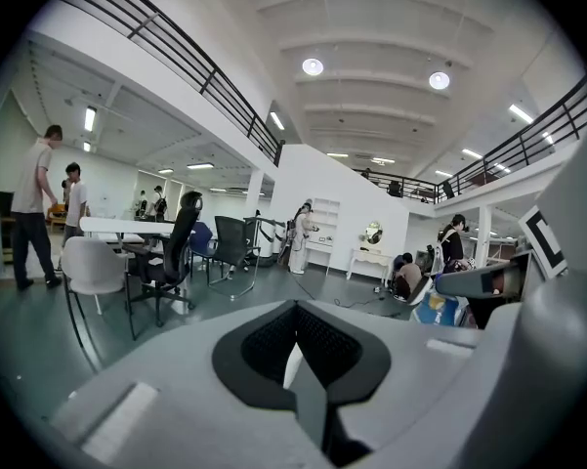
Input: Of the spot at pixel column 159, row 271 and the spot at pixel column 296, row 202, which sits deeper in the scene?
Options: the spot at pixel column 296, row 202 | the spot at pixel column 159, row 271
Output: the spot at pixel column 296, row 202
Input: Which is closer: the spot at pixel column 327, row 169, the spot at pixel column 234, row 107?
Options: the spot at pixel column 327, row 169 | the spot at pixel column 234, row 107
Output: the spot at pixel column 234, row 107
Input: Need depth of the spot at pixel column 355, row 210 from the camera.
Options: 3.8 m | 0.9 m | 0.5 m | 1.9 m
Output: 3.8 m
